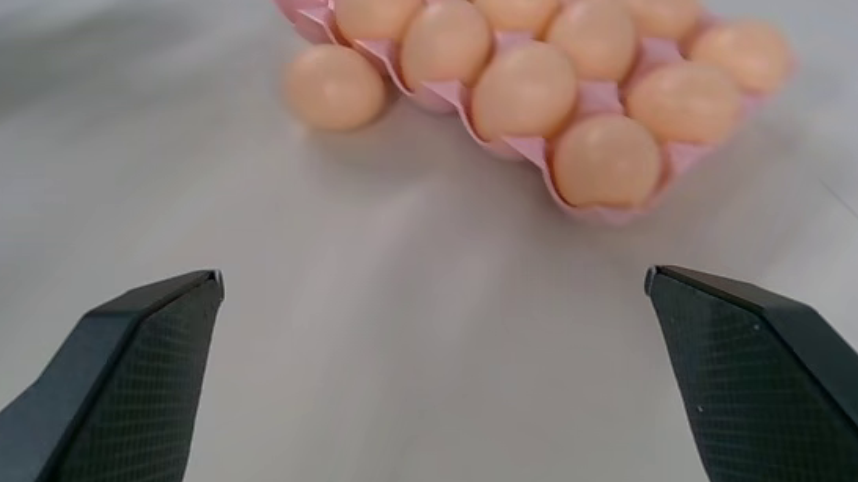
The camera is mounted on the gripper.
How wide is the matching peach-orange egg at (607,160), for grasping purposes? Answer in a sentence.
I'd estimate 4.0 cm.
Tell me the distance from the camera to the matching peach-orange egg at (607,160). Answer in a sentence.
It's 21.8 cm away.
